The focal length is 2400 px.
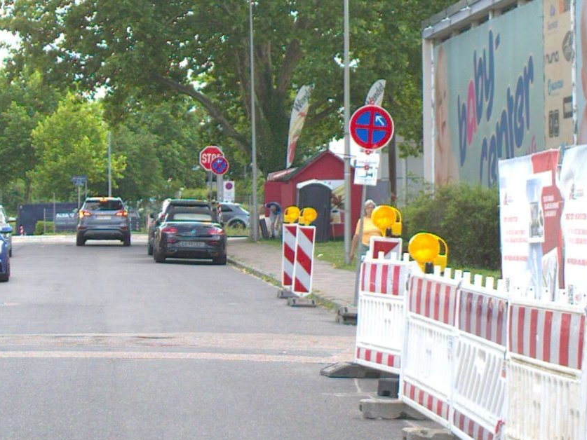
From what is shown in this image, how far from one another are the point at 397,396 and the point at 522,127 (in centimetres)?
4602

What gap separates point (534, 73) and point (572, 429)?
52184 millimetres

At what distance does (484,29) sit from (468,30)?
532mm

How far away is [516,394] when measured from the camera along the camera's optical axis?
538 inches

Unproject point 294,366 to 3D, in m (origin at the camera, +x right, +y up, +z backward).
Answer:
(0.01, -1.41, -23.14)

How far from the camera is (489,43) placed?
70630 mm

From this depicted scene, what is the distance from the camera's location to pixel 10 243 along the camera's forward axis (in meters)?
46.0

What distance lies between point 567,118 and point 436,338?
4271 centimetres

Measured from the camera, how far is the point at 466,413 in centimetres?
1552

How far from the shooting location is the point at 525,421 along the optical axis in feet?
42.9

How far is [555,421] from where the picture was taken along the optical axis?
12.1 metres

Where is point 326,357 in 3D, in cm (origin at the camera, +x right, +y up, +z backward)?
(35, -142, -2498)

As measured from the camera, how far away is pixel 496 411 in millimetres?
14348

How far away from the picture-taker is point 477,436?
15.1 meters

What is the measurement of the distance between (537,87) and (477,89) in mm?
10221

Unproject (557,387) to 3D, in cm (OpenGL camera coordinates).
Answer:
(133, -84, -1226)

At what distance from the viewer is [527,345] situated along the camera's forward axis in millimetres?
13388

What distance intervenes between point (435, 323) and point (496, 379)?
279cm
